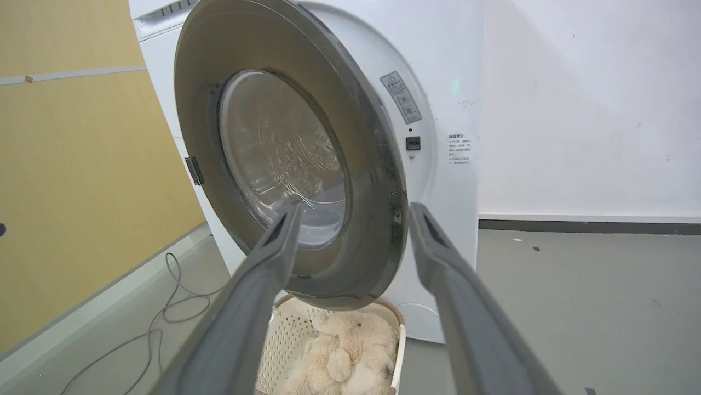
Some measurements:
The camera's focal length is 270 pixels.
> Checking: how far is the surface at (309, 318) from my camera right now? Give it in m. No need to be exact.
Estimated at 0.65 m.
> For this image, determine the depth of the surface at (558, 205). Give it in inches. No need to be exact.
It's about 34 in away.
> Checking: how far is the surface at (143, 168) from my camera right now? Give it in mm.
1023 mm from the camera.
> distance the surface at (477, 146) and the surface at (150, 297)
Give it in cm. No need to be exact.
That's roughly 117 cm.
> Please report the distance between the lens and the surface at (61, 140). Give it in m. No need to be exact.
The surface at (61, 140) sits about 0.79 m away.
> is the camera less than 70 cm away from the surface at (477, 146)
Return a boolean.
True
